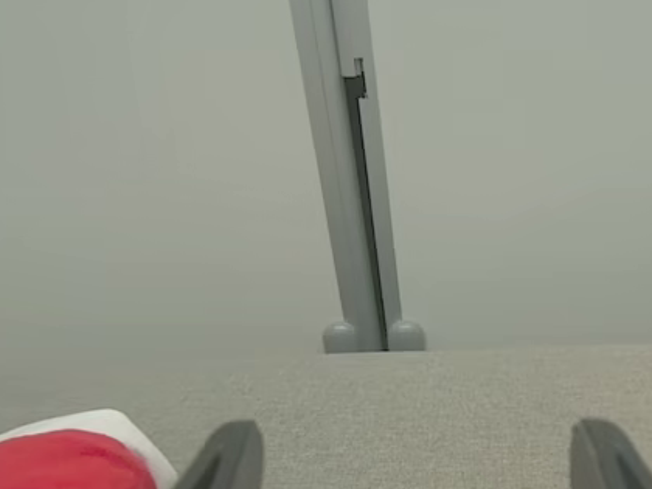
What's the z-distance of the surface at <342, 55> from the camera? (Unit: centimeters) 74.1 cm
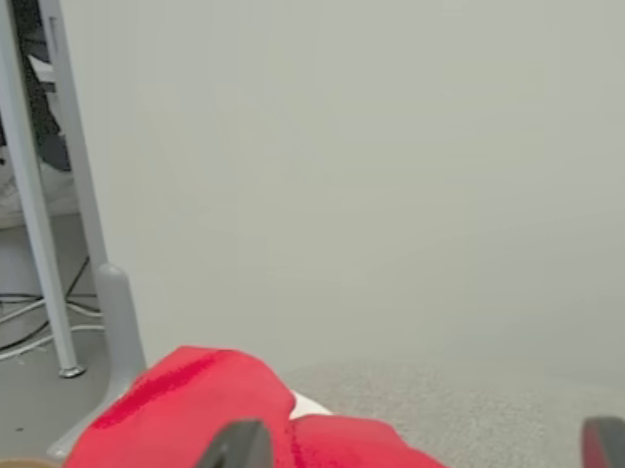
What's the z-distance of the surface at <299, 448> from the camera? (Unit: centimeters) 25.7 cm
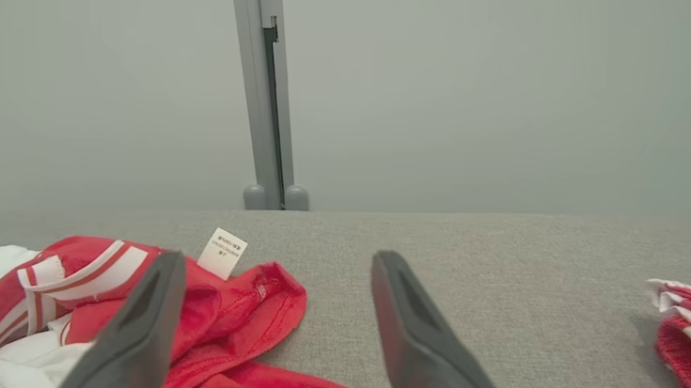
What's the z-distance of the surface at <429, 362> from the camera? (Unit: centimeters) 7.8 cm
